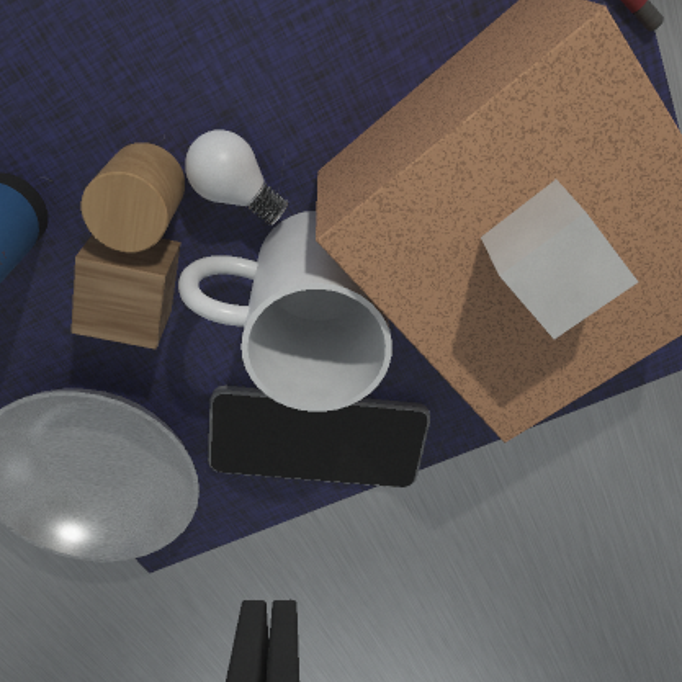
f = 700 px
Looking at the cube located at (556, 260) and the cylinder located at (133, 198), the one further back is the cylinder.
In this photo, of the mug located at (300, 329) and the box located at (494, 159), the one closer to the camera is the box.
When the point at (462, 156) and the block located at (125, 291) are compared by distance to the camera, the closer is the point at (462, 156).
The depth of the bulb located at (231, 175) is 34.5 cm.
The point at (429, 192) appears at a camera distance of 28.6 cm.
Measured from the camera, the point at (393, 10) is 34.0 cm away.
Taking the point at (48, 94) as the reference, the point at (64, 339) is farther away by 7.4 cm.
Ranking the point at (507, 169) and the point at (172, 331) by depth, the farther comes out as the point at (172, 331).
